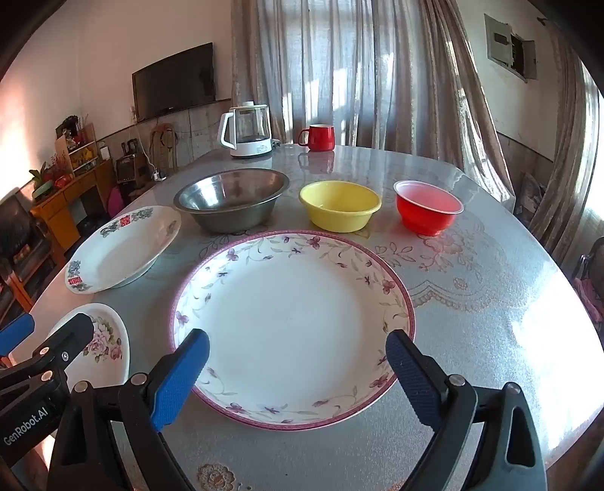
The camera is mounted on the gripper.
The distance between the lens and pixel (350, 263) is 24 cm.
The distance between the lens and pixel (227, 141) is 62 cm.
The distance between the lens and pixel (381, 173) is 54 cm.
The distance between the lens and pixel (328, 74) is 131 cm.
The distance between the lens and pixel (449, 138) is 125 cm.
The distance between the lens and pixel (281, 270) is 25 cm.
